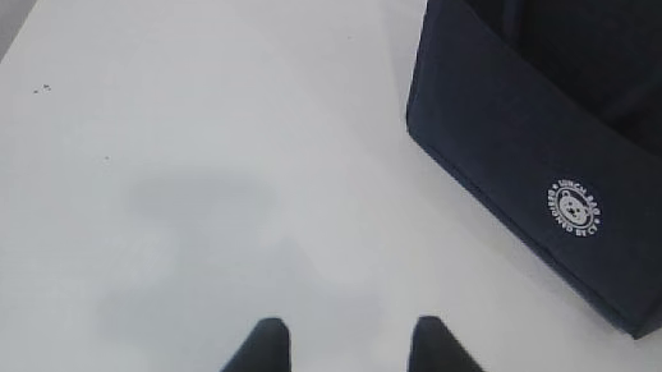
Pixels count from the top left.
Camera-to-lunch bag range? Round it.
22 centimeters.
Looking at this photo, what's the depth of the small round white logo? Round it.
24 centimeters.
